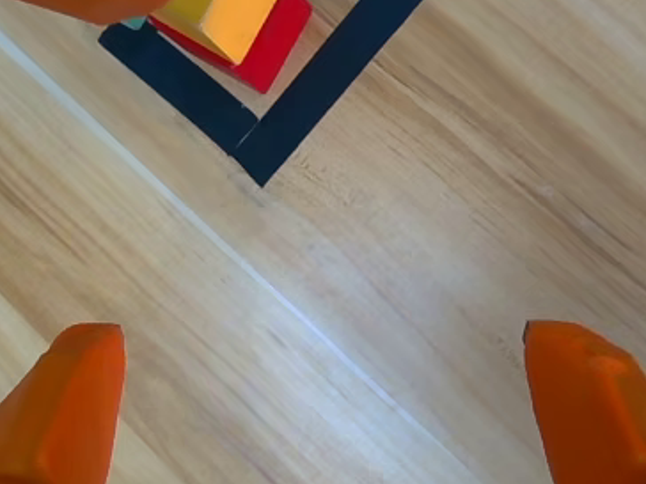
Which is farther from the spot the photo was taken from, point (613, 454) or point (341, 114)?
Point (341, 114)

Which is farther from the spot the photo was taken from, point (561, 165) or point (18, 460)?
Point (561, 165)

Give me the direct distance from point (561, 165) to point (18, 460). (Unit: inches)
9.0 inches

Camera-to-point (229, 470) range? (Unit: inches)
11.4 inches

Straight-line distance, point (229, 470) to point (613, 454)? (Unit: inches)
8.4 inches

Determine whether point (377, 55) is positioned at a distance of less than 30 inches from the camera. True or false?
True

